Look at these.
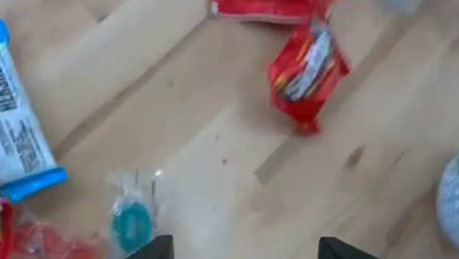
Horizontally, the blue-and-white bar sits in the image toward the left.
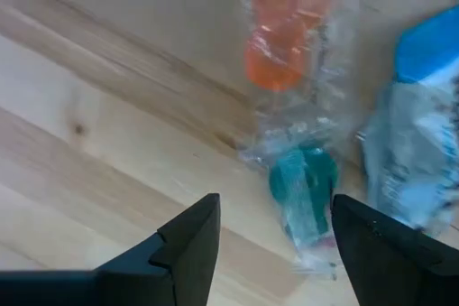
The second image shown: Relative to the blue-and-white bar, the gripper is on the left.
